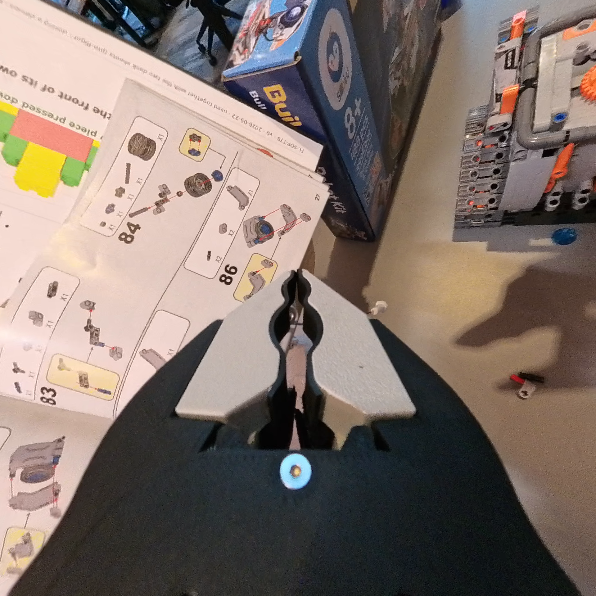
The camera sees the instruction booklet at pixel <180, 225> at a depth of 0.15 m.
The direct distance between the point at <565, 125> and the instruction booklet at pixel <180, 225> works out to 0.25 m.
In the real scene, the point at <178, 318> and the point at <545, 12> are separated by 0.51 m, point to point.
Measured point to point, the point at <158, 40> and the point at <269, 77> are 4.86 m apart.
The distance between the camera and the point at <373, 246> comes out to 0.32 m.
